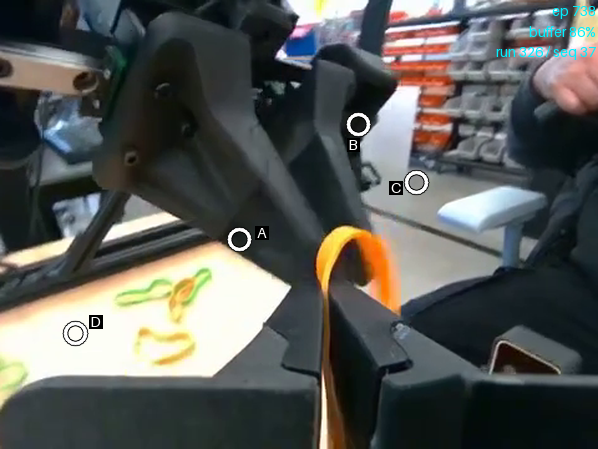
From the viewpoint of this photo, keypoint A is 5 inches away.
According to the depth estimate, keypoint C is 132 inches from the camera.
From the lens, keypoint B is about 8 inches away.
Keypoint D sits 16 inches from the camera.
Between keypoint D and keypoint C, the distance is 126 inches.
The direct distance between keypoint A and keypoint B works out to 4 inches.
